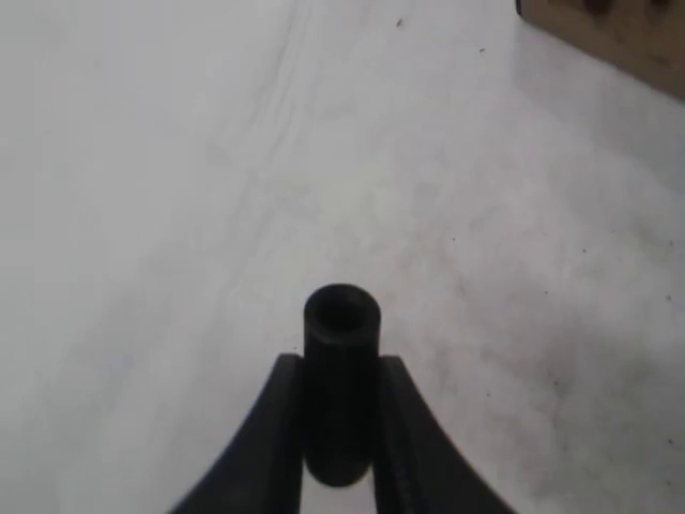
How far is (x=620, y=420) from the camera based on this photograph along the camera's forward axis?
0.727ft

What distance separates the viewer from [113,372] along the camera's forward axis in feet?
1.113

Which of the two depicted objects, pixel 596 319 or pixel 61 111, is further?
pixel 61 111

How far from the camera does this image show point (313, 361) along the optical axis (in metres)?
0.102

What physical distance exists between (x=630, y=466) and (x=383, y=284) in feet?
0.423

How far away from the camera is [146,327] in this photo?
327 millimetres

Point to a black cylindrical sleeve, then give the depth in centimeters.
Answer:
[341,321], 10.9 centimeters

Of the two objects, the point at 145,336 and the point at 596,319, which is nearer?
the point at 596,319

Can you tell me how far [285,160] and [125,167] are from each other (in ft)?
0.384

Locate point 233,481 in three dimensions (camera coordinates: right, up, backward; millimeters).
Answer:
(-17, -36, -77)

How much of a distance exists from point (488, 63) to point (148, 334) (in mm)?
248

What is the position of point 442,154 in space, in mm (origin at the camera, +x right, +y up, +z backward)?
(45, 37, -249)

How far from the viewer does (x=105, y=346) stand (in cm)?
34.3

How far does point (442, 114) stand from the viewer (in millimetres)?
249

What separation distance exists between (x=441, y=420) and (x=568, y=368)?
0.063 metres

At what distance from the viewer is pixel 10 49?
38.2cm

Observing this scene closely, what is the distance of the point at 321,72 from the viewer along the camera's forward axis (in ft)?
0.900

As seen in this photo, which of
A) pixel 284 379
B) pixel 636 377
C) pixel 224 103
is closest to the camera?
pixel 284 379
